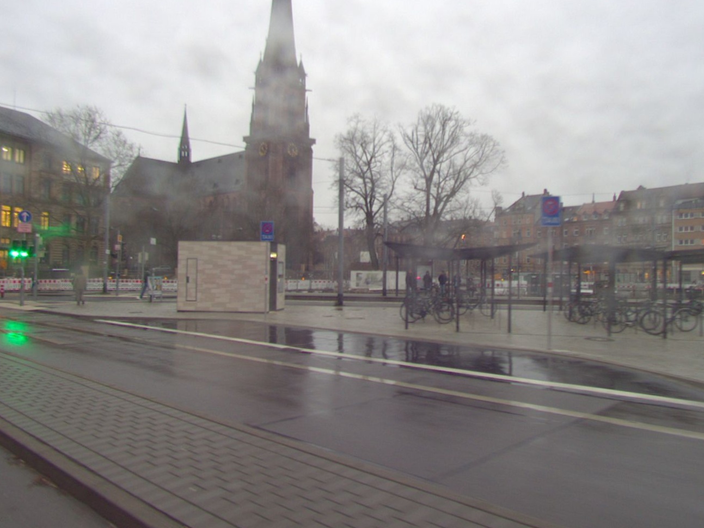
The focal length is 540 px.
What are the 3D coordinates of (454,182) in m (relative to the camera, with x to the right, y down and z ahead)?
(12.11, -9.40, 63.55)

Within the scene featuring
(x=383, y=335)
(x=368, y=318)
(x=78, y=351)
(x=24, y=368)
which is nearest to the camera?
(x=24, y=368)

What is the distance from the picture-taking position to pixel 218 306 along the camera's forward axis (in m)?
21.7

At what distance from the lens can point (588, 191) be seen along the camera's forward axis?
11.0m

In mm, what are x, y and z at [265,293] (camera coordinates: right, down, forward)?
(-3373, 1127, 21487)

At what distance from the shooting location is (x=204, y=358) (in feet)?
71.0

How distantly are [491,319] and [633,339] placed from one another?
6313 mm

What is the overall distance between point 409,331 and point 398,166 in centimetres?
5206

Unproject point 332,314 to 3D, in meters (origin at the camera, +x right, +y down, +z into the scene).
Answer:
(-0.77, 2.07, 22.69)

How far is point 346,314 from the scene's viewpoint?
2266 cm

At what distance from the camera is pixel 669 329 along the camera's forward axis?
1501 centimetres

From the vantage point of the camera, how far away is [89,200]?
61.5 metres

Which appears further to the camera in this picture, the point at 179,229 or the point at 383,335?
the point at 179,229

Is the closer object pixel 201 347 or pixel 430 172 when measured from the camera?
pixel 201 347

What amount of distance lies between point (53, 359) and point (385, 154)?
61502mm

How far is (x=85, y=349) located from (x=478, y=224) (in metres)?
51.7

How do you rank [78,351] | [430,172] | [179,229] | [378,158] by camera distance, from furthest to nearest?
[179,229]
[378,158]
[430,172]
[78,351]

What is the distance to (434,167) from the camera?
199 ft

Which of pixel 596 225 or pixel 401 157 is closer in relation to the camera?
pixel 596 225

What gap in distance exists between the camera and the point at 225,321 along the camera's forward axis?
21.7m

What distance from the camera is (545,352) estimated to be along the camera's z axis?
35.9 ft

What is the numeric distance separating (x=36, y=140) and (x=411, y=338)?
65.6 metres

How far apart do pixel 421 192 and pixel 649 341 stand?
175 feet
